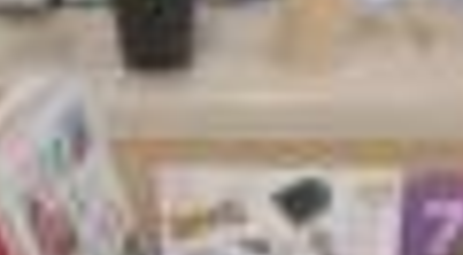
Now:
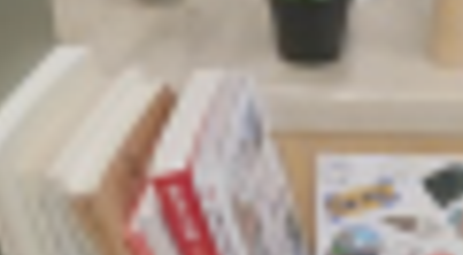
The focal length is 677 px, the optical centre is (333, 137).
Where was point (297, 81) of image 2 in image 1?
[136, 87]
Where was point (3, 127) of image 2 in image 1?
out of view
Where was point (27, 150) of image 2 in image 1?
out of view
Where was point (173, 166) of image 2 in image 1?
out of view
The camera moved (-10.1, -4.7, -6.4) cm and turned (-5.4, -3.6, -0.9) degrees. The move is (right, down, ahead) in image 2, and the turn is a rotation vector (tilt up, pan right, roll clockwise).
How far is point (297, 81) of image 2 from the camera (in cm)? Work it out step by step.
Same point in image 1: (136, 87)
Lens distortion: too large to triangulate
Depth: about 64.1 cm
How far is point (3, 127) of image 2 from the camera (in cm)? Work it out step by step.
Same point in image 1: out of view, so can't triangulate
Depth: about 46.4 cm
